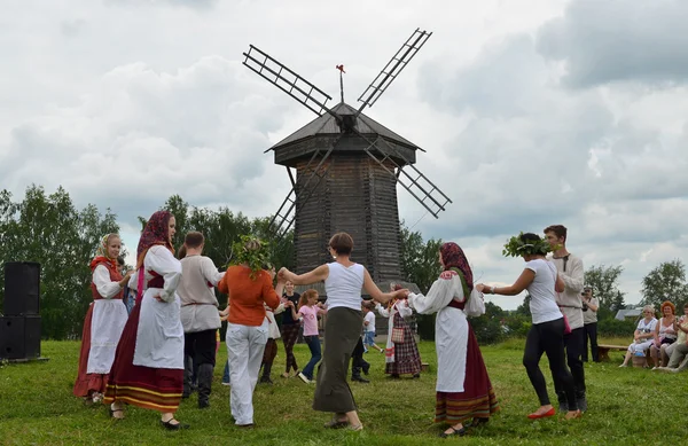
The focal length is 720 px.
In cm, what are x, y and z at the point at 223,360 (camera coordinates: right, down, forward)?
(-261, 297, 1559)

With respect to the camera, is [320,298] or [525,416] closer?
[525,416]

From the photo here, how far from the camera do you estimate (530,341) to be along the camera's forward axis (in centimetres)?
757

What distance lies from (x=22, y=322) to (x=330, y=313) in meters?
9.93

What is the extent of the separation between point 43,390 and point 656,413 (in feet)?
25.5

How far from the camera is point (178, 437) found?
6.52 meters

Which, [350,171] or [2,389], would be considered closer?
[2,389]

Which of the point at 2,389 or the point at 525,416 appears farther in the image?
the point at 2,389

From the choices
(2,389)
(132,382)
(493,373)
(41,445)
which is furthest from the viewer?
(493,373)

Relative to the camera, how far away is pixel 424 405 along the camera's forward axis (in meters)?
8.95

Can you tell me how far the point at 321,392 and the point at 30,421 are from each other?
308 centimetres

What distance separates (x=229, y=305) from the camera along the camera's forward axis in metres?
7.55

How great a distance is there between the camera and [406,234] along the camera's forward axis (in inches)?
2094

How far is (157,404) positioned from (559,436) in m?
3.81

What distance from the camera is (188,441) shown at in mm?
6336

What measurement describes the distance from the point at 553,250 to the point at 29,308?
11.5 metres

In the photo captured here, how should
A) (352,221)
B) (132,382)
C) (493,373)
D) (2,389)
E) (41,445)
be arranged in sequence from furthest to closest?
(352,221) > (493,373) > (2,389) > (132,382) > (41,445)

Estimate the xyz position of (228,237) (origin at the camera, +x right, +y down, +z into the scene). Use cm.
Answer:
(-691, 89, 4325)

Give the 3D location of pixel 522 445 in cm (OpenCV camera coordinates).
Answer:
(148, 184, 598)

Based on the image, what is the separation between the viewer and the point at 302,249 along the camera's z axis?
2914 centimetres

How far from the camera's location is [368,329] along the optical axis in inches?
734

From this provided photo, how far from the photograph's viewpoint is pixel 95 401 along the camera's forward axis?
27.9 feet

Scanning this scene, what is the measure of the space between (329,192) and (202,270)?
799 inches
